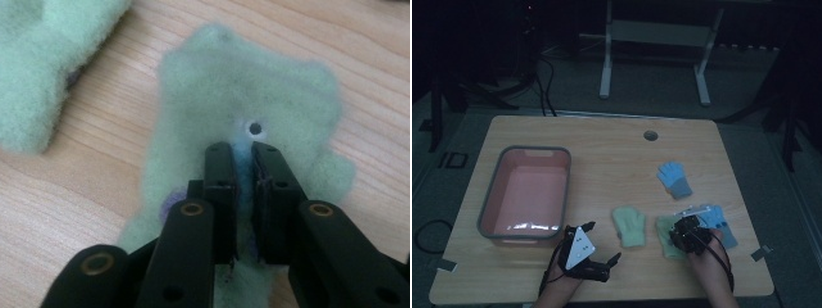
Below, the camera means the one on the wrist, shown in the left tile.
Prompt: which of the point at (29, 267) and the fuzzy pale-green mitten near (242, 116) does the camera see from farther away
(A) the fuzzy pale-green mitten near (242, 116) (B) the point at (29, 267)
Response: (B) the point at (29, 267)

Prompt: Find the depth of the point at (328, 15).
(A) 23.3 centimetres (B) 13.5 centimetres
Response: (B) 13.5 centimetres

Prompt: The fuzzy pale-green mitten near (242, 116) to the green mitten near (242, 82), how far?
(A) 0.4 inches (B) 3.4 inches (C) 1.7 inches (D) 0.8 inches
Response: (A) 0.4 inches

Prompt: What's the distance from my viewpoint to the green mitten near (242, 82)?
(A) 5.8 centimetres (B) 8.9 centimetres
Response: (B) 8.9 centimetres

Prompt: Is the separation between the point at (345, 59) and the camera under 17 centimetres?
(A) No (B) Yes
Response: (B) Yes

